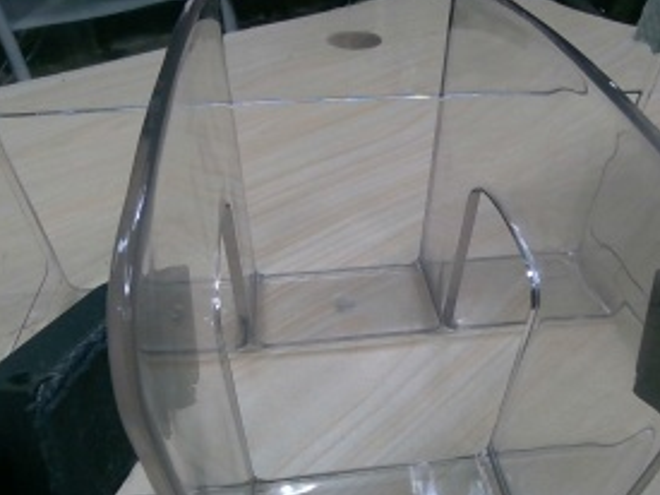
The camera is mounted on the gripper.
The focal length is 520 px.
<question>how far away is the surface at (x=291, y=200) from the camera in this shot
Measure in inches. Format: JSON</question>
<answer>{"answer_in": 11.4}</answer>
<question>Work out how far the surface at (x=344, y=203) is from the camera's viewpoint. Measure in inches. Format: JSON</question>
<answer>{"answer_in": 11.3}</answer>
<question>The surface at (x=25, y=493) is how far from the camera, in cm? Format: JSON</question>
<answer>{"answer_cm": 6.4}</answer>
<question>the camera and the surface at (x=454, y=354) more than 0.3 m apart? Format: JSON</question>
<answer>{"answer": false}</answer>
